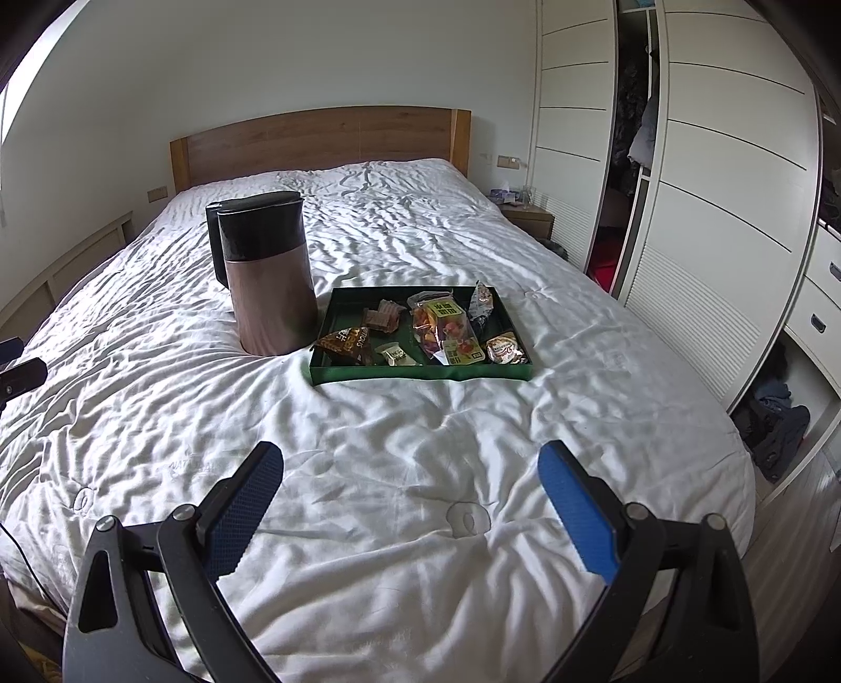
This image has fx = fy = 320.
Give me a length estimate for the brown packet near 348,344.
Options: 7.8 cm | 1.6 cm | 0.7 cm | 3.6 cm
7.8 cm
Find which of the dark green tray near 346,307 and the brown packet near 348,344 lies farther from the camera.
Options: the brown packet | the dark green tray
the dark green tray
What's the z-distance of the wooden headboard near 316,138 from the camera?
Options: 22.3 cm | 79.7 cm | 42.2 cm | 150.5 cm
150.5 cm
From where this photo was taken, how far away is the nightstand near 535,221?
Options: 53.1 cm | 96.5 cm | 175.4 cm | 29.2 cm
175.4 cm
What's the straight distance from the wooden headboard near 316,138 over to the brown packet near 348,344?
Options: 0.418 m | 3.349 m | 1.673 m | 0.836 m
1.673 m
